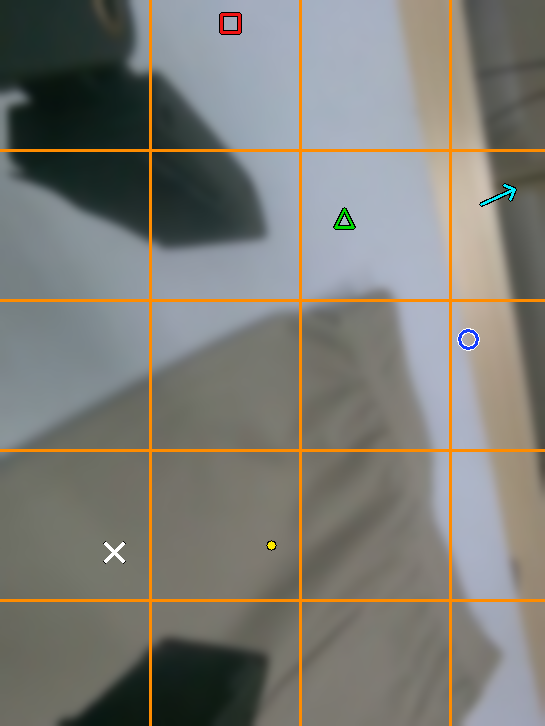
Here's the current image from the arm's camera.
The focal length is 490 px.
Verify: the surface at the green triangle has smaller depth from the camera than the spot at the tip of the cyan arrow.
yep
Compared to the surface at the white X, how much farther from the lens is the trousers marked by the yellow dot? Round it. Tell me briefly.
That's about 4 cm.
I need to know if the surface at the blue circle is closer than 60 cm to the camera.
yep
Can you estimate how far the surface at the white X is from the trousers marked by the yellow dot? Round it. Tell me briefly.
About 7 cm apart.
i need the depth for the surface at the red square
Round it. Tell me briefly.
I'd estimate 17 cm.
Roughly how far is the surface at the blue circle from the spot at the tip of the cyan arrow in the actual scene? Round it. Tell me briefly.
About 119 cm.
